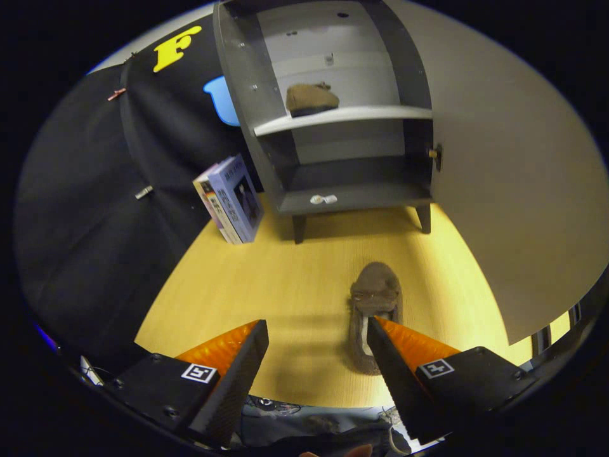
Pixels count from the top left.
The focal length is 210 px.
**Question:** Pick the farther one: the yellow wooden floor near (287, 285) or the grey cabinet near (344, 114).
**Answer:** the yellow wooden floor

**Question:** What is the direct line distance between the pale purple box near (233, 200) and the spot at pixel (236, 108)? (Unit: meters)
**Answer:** 0.280 metres

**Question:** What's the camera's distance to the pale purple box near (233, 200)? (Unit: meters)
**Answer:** 0.524 metres

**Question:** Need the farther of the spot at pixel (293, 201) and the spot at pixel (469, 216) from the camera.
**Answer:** the spot at pixel (293, 201)

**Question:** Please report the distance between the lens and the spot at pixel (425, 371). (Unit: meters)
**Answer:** 0.055 metres

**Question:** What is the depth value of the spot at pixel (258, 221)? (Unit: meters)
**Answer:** 0.666 metres

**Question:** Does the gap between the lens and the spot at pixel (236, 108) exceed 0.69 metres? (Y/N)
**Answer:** N

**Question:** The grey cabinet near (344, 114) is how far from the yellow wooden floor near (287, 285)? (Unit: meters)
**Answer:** 0.427 metres

